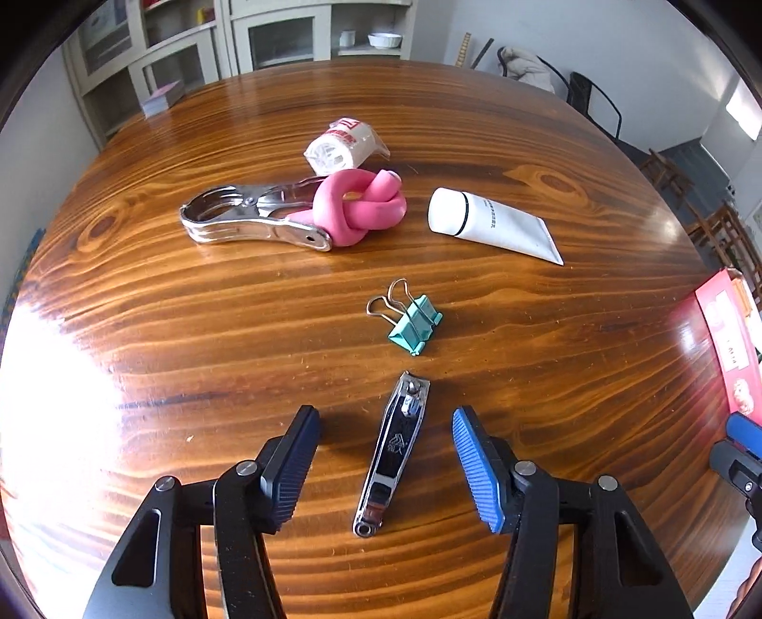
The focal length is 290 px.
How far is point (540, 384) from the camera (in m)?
0.142
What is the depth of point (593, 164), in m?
0.274
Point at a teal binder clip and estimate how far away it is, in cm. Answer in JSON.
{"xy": [411, 332], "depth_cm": 13.8}
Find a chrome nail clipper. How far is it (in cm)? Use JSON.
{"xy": [406, 407], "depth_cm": 12.0}
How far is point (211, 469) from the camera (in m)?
0.111
